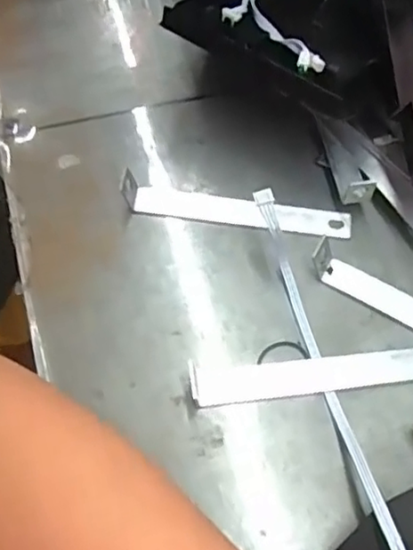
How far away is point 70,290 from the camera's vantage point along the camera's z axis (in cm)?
39.3

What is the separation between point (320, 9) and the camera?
451 mm

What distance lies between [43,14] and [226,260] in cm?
32.4

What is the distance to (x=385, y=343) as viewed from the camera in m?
0.368

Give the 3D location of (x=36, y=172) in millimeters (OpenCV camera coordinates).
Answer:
(-114, -69, 424)

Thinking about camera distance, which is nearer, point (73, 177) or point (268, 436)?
point (268, 436)

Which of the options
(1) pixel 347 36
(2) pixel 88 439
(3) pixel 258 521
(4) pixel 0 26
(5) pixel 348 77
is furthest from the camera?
(4) pixel 0 26

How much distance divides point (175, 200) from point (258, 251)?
0.219ft

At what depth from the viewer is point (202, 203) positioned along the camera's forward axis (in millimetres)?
414

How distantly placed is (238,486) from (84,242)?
0.575ft

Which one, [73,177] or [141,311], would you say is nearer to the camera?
[141,311]

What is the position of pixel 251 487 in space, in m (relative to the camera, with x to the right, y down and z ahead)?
(0.024, 0.109, 0.339)

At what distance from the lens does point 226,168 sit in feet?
1.378

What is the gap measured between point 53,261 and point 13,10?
0.934 ft

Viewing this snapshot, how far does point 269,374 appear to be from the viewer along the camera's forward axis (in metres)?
0.362

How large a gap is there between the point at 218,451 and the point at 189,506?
6.6 cm

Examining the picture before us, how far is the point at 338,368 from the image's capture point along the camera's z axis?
0.361 m

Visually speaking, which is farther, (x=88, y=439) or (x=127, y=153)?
(x=127, y=153)

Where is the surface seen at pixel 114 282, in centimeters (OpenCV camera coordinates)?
(-5.6, 0.4, 39.3)

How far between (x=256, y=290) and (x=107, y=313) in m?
0.090

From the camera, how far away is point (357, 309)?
38.0 centimetres

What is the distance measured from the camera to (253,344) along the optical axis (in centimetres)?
36.9

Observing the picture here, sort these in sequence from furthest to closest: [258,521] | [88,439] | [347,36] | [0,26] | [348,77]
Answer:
[0,26] > [347,36] > [348,77] > [258,521] > [88,439]
